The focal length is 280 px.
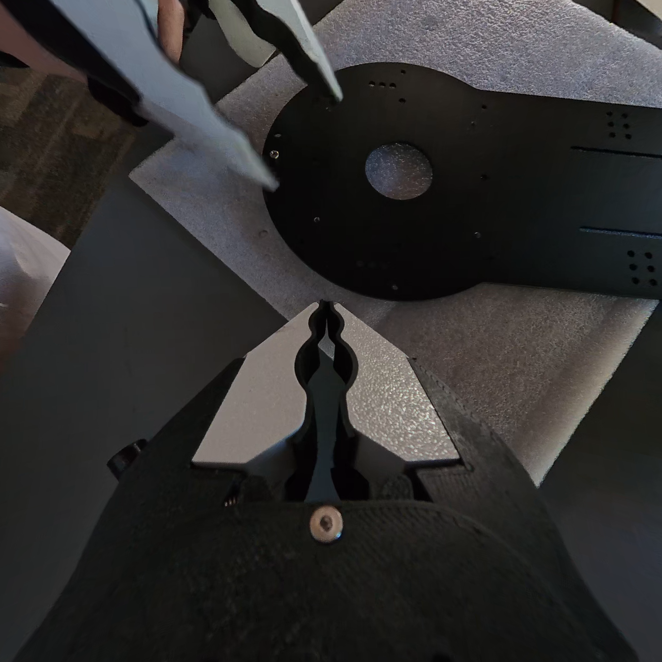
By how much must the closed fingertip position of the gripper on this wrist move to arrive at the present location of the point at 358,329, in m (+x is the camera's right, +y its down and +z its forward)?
(0.013, 0.012, -0.041)

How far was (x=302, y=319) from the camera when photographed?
11.7cm

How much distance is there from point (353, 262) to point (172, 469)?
12.1 cm

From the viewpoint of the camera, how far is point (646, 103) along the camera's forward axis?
0.183m

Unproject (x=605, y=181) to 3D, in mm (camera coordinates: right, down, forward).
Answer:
(164, -89, 166)

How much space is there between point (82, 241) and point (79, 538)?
0.155 meters

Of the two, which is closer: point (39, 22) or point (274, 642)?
point (274, 642)

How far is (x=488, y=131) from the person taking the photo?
170mm

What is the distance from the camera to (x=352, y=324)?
0.115 metres

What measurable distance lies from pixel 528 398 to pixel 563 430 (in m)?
0.021

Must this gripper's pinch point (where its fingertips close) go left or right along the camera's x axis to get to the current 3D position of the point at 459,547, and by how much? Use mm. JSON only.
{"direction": "right", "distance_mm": 23}

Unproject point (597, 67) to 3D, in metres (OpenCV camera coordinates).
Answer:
(0.181, -0.179, 0.189)

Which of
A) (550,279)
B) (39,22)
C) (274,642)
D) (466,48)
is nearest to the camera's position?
(274,642)

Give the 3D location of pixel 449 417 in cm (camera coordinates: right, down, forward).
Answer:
(3.2, 2.3, 7.5)

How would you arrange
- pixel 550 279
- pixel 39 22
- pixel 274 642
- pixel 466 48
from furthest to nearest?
pixel 466 48, pixel 550 279, pixel 39 22, pixel 274 642

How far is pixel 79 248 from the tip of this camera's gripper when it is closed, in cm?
14.9

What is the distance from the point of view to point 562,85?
0.185m

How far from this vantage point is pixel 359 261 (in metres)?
0.151

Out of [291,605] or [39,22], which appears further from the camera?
[39,22]

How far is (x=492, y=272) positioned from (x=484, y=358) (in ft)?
0.155

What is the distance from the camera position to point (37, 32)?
0.103 meters

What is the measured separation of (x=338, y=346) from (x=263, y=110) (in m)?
0.171

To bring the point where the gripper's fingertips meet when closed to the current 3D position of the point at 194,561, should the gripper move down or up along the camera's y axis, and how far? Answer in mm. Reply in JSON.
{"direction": "down", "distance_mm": 51}

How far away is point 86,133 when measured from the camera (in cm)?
139.6

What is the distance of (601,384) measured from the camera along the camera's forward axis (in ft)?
0.466

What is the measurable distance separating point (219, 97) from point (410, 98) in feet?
0.409

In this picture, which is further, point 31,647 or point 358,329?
point 358,329
